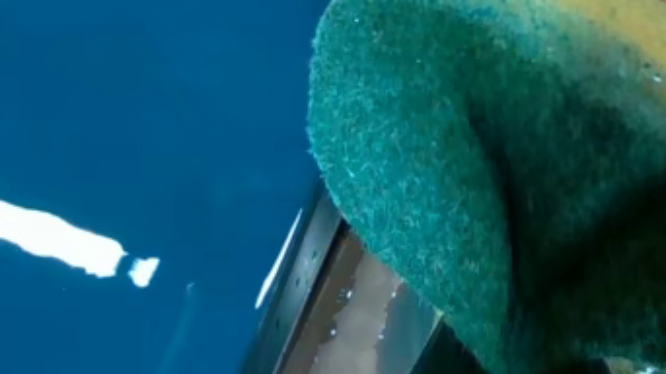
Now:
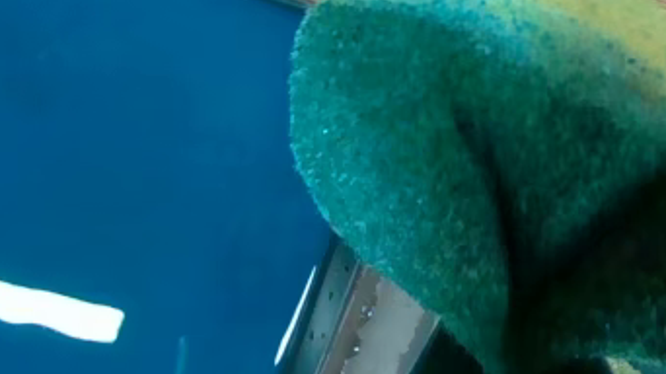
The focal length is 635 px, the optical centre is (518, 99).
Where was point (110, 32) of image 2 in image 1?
out of view
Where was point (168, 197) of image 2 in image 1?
[126, 162]
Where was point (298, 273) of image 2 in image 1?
[270, 251]
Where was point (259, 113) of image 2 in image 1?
[229, 74]
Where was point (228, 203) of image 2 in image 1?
[193, 172]
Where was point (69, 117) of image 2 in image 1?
[14, 68]
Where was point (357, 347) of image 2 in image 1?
[332, 333]
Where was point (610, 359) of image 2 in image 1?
on the gripper
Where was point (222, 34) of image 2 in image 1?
out of view
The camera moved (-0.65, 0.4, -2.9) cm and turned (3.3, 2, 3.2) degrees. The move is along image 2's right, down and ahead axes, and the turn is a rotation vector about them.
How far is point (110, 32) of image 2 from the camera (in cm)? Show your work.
Same point in image 1: out of view, so can't triangulate
Estimated depth ≈ 21.1 cm
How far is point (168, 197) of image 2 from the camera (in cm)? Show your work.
Same point in image 1: (126, 162)
Lens distortion: small
Corrected for the turn = (126, 162) rotated by (-3.3, -2, -3.2) degrees = (97, 224)
Shift in x = 97 - 168 = -71 px
Pixels from centre = 97 - 518 = -421 px
Depth = (focal length * move right - pixels from centre * move ahead) / shift = (635 * (-0.65) - (-421) * (-2.9)) / (-71) = (-412.75 - 1220.9) / (-71) = -1633.65 / (-71) = 23.0 cm
